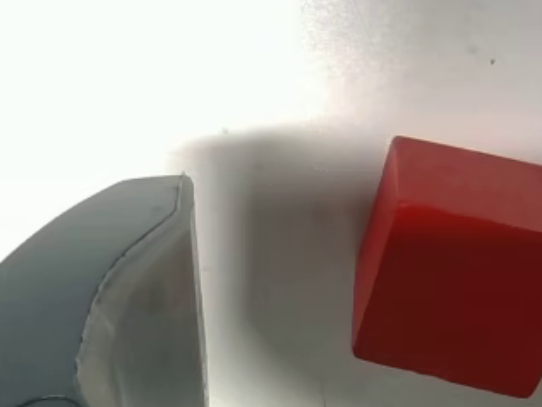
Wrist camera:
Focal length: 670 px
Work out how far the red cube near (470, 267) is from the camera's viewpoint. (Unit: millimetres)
141 millimetres
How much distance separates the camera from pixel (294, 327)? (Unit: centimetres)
19.9 centimetres
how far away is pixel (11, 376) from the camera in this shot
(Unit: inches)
2.9 inches
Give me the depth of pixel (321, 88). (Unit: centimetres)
16.8 centimetres
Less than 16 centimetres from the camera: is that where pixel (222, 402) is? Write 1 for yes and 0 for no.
0
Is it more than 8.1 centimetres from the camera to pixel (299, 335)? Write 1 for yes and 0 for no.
1
